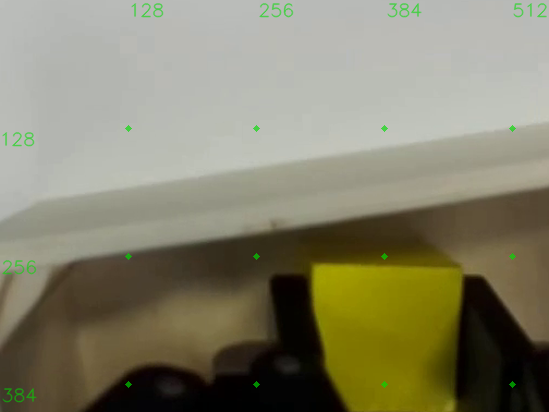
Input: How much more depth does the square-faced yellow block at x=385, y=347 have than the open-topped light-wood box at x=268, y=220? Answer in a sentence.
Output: It's 3.2 centimetres deeper.
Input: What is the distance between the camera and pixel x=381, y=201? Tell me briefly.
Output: Maybe 12.7 centimetres.
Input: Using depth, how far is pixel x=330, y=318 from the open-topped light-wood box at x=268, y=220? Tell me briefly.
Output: Around 3.8 centimetres.
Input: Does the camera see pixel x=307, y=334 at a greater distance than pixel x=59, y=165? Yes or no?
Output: No
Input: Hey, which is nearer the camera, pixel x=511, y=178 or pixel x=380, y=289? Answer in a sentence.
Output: Pixel x=511, y=178 is closest.
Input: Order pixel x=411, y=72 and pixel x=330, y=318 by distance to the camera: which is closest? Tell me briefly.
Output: Pixel x=330, y=318, I think.
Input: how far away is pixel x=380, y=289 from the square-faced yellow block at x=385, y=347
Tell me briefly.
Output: Around 1.2 centimetres.
